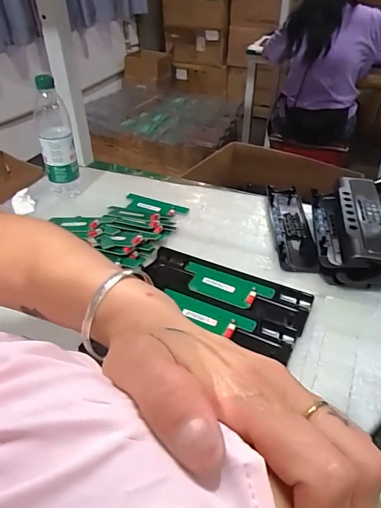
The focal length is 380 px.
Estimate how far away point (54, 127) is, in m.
0.705
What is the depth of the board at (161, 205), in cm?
75.3
